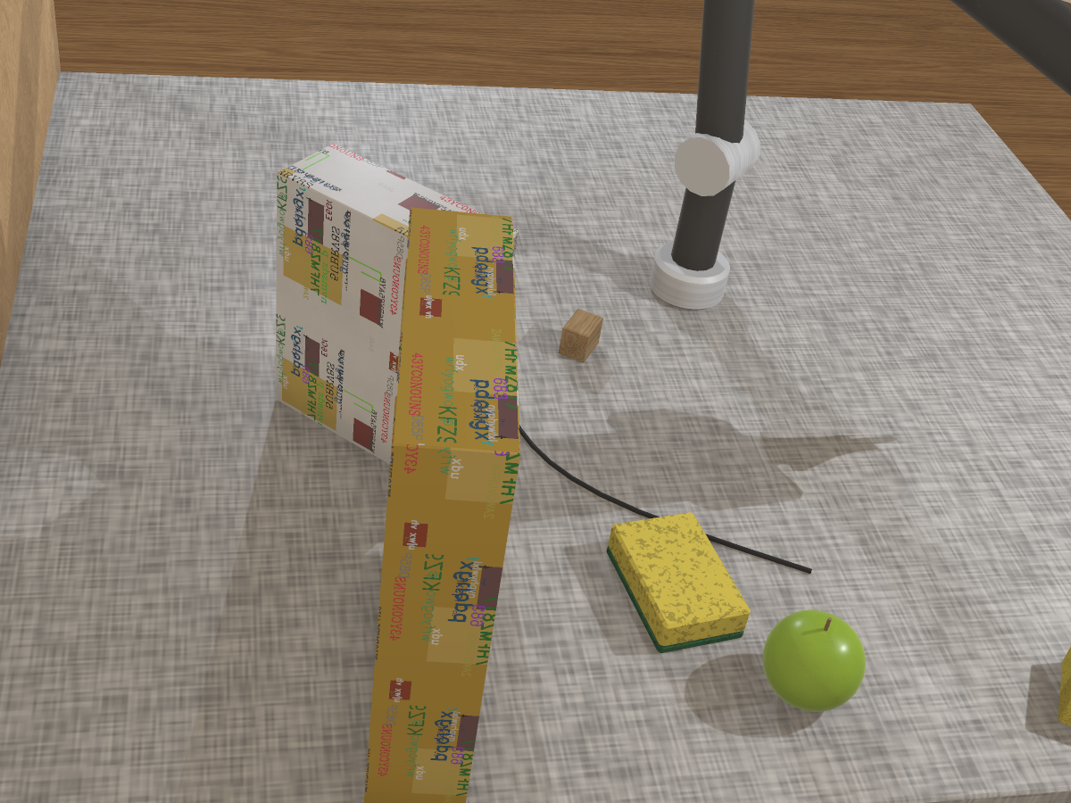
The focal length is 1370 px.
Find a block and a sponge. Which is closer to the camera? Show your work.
Block: pixel (580, 335), depth ≈ 112.0 cm
Sponge: pixel (676, 582), depth ≈ 91.5 cm
Compare the depths: 91.5 < 112.0
Closer: sponge
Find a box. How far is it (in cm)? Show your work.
Pixel: (444, 504)
Opposite edges: (387, 505), (510, 514)
Size in pixels = √((510 − 387)² + (514 − 505)²) = 123 px
True size ≈ 5.7 cm
Distance = focal length × true size / size in pixels = 1370 × 5.7 / 123 = 63.5 cm
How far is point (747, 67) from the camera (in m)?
1.099
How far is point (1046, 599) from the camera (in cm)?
98.6
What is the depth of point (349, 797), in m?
0.788
